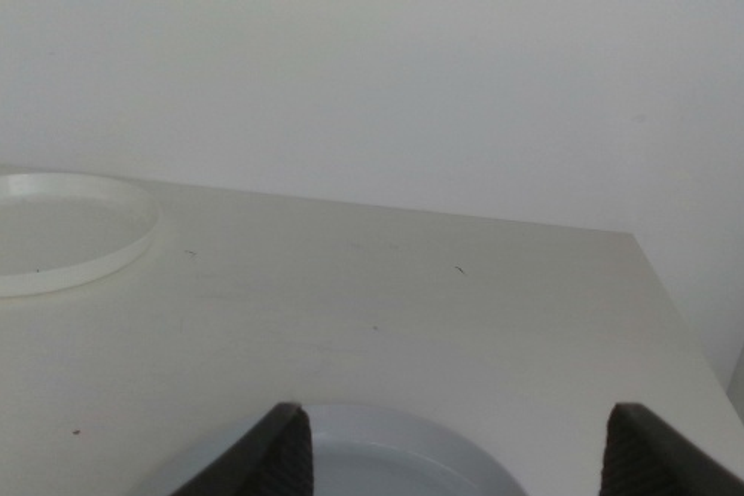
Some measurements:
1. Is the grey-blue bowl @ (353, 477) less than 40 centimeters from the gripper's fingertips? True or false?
True
